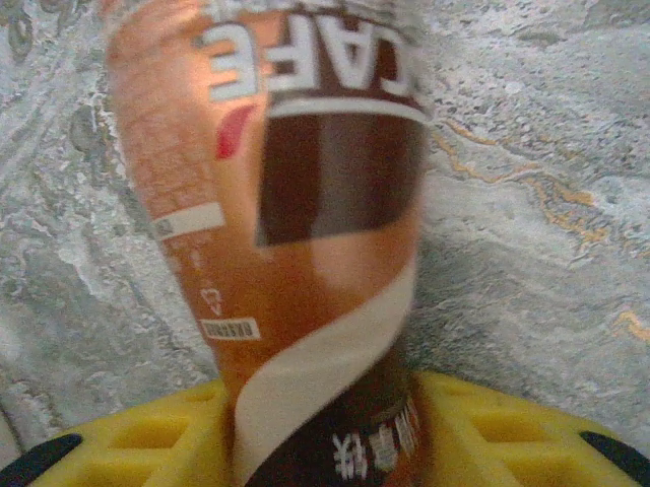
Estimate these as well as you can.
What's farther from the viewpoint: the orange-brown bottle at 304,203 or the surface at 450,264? The surface at 450,264 lies farther out.
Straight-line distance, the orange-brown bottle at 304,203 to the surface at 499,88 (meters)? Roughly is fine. Straight line: 0.07 m.
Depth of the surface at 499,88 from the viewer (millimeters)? It's about 97 mm away.
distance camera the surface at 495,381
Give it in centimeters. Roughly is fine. The surface at 495,381 sits about 9 cm away.
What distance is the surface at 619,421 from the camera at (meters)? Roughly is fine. 0.08 m or so.
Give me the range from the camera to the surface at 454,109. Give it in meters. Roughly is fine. It's roughly 0.10 m from the lens.
